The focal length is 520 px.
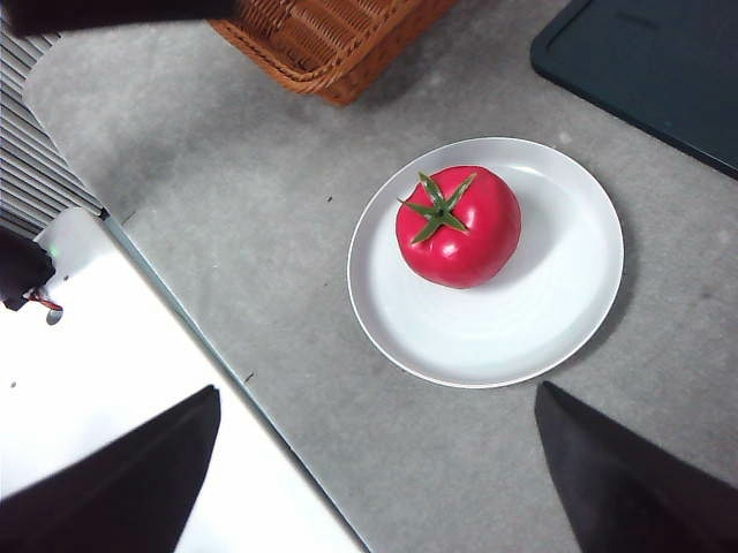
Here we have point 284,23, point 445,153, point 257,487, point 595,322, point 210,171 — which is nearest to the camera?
point 595,322

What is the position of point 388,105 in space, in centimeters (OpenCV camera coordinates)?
(0.8, -14.8, 45.3)

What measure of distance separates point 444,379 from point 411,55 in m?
0.294

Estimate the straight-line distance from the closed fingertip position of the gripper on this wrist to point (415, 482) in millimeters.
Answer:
232

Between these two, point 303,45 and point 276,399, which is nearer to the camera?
point 276,399

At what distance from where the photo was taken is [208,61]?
557 mm

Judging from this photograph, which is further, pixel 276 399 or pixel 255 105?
pixel 255 105

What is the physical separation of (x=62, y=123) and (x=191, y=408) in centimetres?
62.7

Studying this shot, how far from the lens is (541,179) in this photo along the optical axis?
373mm

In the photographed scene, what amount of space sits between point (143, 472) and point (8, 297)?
50.1 cm

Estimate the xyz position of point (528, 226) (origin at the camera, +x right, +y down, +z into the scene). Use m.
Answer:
(0.106, -0.034, 0.365)

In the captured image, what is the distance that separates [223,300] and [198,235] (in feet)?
0.244

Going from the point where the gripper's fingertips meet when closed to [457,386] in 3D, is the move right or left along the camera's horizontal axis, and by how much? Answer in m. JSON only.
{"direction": "right", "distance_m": 0.049}

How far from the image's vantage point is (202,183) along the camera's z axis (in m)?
0.492

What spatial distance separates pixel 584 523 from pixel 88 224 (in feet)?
1.784

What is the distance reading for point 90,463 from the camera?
0.086m

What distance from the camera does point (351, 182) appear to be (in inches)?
17.13

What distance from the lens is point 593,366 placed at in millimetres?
321

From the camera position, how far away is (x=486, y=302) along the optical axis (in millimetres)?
356

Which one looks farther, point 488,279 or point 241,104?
point 241,104

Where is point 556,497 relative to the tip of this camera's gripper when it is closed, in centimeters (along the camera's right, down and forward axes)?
(10.2, 9.9, 17.9)

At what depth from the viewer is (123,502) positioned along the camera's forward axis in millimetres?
84

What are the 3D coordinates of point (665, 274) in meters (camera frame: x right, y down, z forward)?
(0.180, 0.000, 0.327)

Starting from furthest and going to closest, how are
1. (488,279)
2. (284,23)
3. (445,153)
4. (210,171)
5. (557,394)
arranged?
(284,23), (210,171), (445,153), (488,279), (557,394)

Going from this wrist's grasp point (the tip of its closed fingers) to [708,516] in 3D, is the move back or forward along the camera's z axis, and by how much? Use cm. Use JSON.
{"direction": "back", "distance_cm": 5.4}

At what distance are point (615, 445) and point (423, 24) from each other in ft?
1.452

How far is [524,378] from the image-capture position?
315 mm
